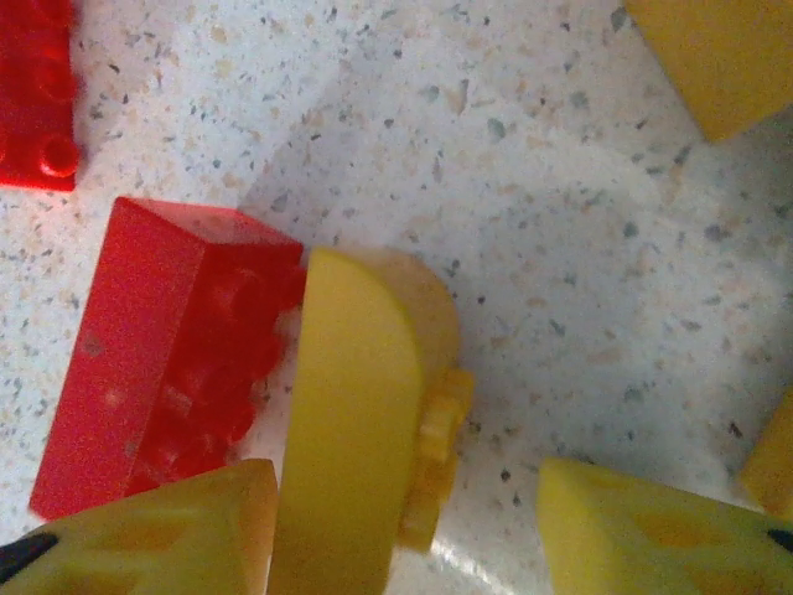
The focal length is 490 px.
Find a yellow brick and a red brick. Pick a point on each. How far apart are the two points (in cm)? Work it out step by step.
Yellow brick: at (359, 422), depth ≈ 6.8 cm
Red brick: at (161, 360), depth ≈ 7.8 cm
Gap in the image plane ≈ 3.4 cm
Depth gap = 7.8 - 6.8 = 1.0 cm
Total distance = sqrt(gap in the image plane^2 + depth gap^2) = sqrt(3.4^2 + 1.0^2) = 3.5 cm
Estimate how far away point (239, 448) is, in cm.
11.3
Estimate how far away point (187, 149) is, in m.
0.108
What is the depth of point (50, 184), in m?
0.112
